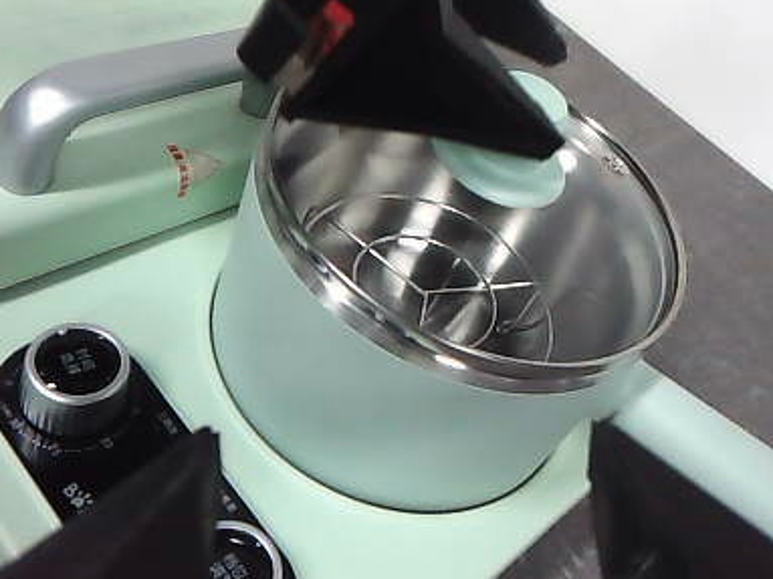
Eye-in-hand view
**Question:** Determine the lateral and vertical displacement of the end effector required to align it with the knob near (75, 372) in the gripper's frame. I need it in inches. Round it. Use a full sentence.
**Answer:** It's 4 inches to the left and 3 inches down in the gripper's frame.

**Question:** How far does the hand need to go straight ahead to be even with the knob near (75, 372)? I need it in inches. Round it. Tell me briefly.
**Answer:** Approx. 6 inches.

